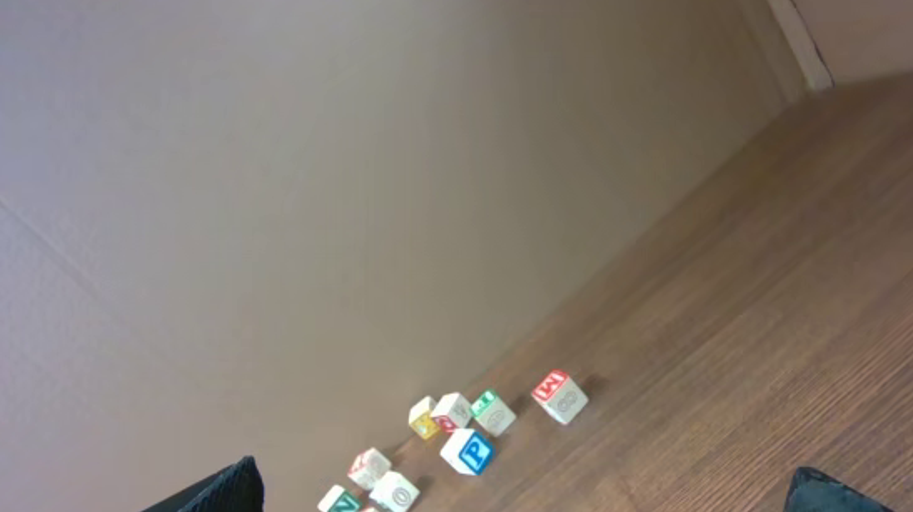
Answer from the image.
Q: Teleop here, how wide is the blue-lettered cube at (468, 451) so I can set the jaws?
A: 4.1 centimetres
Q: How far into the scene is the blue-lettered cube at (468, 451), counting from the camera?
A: 49.0 centimetres
